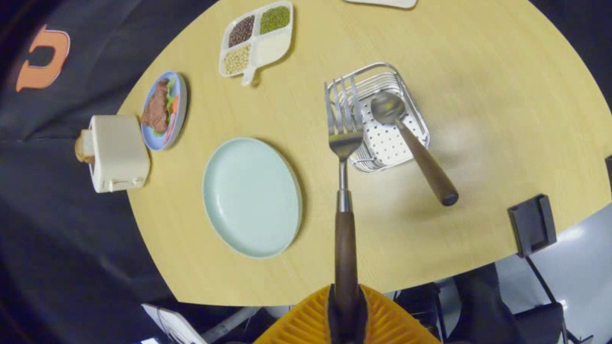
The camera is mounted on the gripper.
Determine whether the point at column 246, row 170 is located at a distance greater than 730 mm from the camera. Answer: No
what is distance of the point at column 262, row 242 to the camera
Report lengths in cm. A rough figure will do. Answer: Approximately 38 cm
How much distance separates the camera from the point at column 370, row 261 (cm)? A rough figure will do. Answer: Approximately 30 cm
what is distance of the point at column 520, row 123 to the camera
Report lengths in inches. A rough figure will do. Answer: Approximately 8 in
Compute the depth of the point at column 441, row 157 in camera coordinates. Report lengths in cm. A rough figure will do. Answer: Approximately 26 cm
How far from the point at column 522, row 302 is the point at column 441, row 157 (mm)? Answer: Approximately 1221 mm
